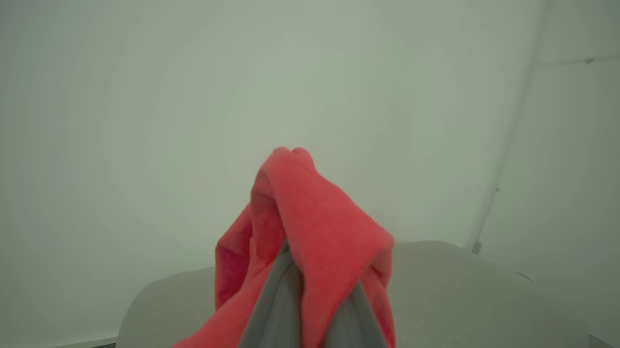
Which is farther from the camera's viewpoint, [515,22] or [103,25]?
[515,22]

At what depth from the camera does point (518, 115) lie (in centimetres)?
88.2

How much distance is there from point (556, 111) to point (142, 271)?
1431mm

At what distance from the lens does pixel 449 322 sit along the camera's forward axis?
17.10 inches

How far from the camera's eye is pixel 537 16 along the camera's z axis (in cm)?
76.5

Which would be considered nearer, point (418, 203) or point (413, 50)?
point (413, 50)

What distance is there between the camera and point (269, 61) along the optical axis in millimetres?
617

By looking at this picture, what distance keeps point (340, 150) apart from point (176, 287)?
1.952 feet

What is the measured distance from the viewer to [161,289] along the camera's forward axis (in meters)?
0.505

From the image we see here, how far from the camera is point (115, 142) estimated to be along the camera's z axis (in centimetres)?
54.3

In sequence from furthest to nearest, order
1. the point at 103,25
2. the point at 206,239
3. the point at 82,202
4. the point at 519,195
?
the point at 519,195
the point at 206,239
the point at 82,202
the point at 103,25

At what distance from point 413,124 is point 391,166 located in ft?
0.556

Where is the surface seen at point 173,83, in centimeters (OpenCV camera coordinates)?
(-31.5, -25.2, 55.2)

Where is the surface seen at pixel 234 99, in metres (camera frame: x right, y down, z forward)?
(-0.191, -0.238, 0.617)

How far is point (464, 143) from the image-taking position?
0.902 m

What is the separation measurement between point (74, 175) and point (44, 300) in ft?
1.160

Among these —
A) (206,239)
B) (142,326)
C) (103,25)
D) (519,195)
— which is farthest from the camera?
(519,195)

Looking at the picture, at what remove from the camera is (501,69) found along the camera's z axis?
0.822 m

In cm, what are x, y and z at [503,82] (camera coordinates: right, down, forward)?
(71.8, -39.8, 84.6)

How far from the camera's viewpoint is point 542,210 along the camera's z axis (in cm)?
85.1

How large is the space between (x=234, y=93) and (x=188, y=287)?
0.476 meters

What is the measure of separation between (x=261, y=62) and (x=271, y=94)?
83mm

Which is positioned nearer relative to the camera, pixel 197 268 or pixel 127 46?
pixel 127 46
